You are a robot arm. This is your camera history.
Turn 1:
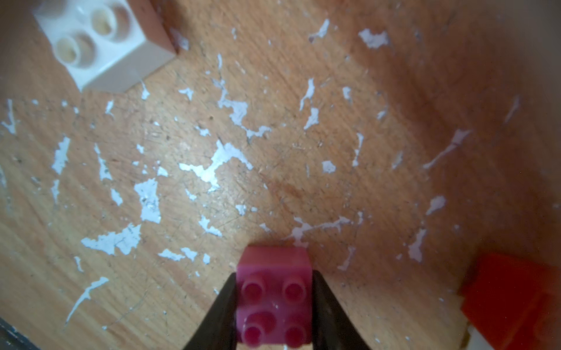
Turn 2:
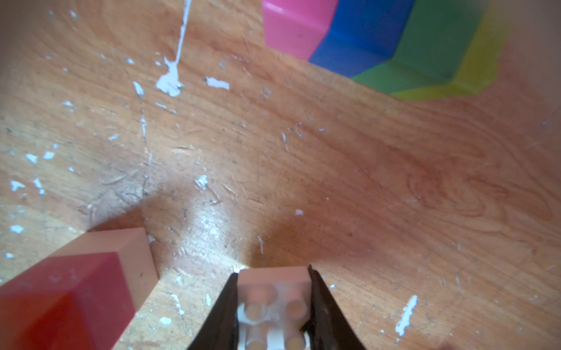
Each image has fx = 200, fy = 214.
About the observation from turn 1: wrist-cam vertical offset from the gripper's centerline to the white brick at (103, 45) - 0.09 m up
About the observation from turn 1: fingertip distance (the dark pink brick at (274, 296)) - 0.01 m
